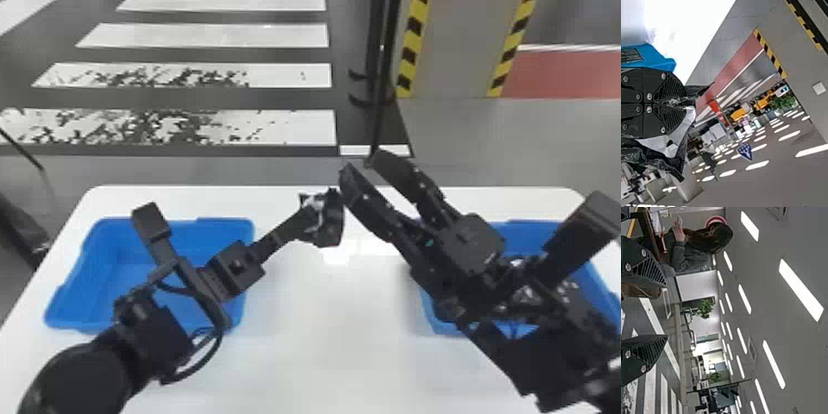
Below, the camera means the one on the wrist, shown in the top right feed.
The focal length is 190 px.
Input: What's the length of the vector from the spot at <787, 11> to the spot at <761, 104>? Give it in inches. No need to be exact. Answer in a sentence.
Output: The spot at <761, 104> lies at a distance from the spot at <787, 11> of about 258 inches.
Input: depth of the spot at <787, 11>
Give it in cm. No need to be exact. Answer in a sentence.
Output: In camera coordinates, the spot at <787, 11> has a depth of 212 centimeters.
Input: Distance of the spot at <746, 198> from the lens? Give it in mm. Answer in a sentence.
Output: The camera is separated from the spot at <746, 198> by 4030 millimeters.
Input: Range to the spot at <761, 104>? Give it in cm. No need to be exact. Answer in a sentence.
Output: The spot at <761, 104> has a depth from the camera of 849 centimeters.
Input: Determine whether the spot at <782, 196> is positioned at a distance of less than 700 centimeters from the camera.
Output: yes
